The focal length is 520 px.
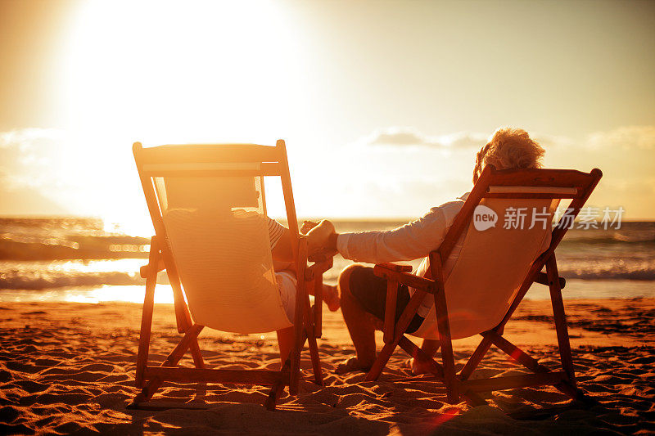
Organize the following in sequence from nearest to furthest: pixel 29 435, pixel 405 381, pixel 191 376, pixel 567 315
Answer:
pixel 29 435, pixel 191 376, pixel 405 381, pixel 567 315

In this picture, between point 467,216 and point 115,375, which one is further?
point 115,375

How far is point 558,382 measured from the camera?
10.2 feet

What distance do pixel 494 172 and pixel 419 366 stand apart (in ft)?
6.16

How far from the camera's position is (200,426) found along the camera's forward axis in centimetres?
253

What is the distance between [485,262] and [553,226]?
52cm

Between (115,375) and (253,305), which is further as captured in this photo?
(115,375)

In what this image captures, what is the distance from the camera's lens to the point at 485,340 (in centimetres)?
337

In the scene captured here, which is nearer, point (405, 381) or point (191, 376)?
point (191, 376)

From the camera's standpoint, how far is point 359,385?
3365 mm

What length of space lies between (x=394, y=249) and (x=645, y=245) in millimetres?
25490

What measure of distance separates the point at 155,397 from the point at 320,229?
141 centimetres

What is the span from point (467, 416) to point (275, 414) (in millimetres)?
990

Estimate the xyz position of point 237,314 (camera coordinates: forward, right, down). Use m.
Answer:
(2.93, -0.51, 0.55)

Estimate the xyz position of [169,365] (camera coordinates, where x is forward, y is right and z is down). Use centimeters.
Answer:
(305, -93, 87)

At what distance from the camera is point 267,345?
515 centimetres

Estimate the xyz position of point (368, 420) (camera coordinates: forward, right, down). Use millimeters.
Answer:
(2637, 207, 1035)

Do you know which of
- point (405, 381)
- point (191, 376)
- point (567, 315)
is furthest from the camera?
point (567, 315)

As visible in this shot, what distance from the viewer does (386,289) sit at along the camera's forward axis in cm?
331

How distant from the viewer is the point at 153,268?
117 inches

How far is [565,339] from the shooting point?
3.08 meters

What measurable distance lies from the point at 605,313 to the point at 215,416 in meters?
6.47

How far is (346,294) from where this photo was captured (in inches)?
141
